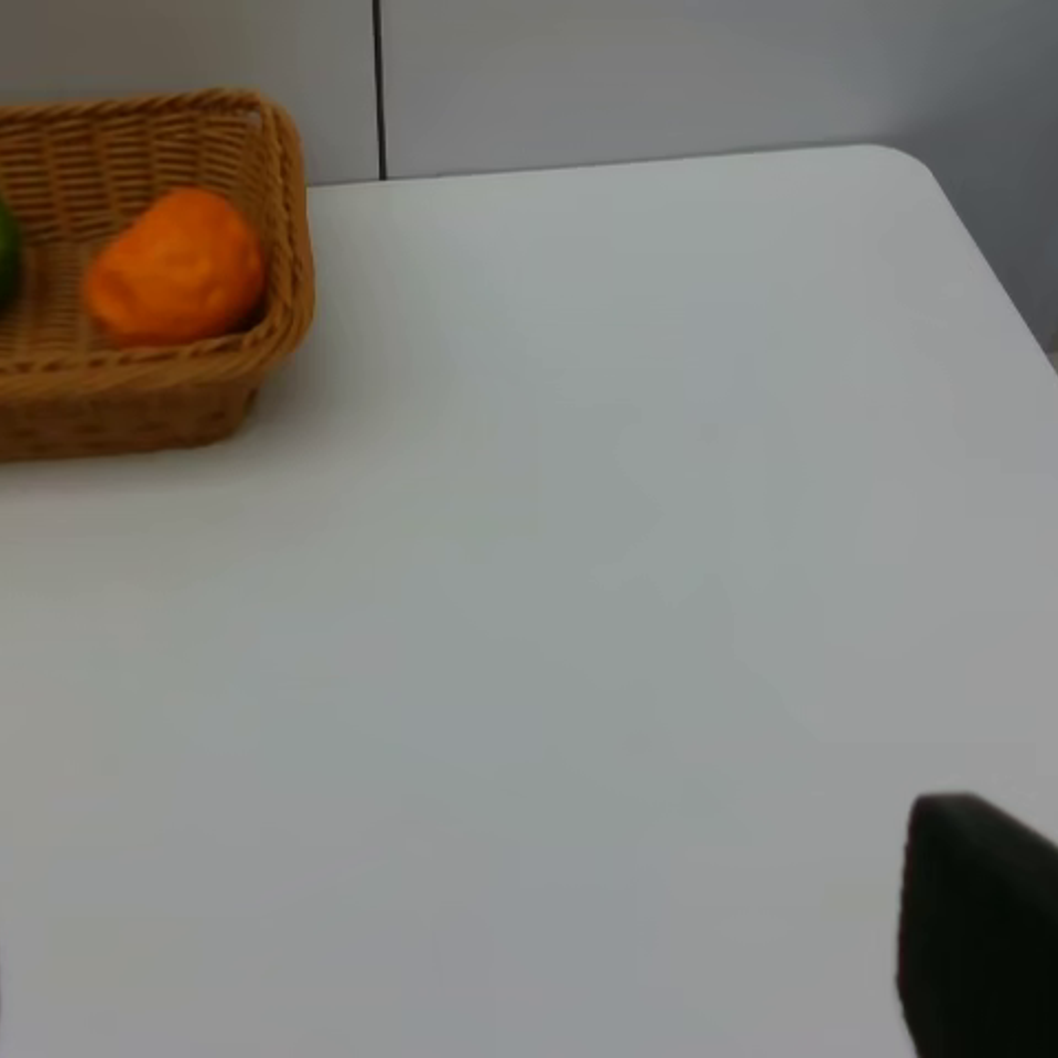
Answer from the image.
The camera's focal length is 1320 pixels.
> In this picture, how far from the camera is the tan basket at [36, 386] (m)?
around 0.485 meters
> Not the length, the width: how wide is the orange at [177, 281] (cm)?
around 7.3 centimeters
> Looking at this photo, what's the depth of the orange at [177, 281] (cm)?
around 51.4 centimeters
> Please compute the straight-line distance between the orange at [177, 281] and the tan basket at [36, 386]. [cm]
around 7.0 centimeters
